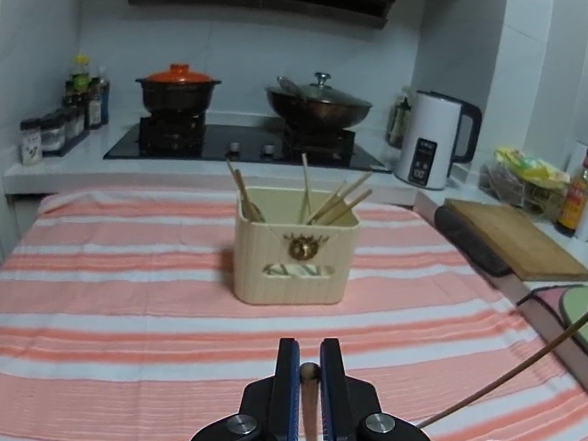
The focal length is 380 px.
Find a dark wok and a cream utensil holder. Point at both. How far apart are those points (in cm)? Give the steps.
Dark wok: pixel (317, 105), depth ≈ 93.2 cm
Cream utensil holder: pixel (286, 262), depth ≈ 48.7 cm
Difference in the image plane ≈ 40.3 cm
Depth difference = 93.2 − 48.7 = 44.5 cm
Straight-line distance = √(difference in the image plane² + depth difference²) = √(40.3² + 44.5²) = 60.0 cm
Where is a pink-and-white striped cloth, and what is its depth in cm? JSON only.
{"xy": [111, 333], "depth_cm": 41.1}
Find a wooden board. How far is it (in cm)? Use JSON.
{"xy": [533, 256], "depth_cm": 61.1}
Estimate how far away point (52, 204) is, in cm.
65.6
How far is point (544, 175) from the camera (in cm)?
81.5
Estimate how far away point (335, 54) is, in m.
1.237
